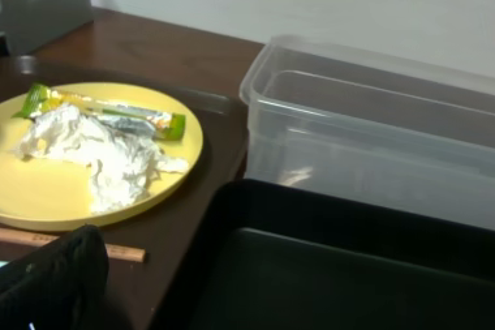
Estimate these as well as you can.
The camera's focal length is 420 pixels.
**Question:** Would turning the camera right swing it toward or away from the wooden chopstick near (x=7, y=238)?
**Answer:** away from

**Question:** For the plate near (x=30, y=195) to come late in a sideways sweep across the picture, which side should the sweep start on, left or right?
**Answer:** right

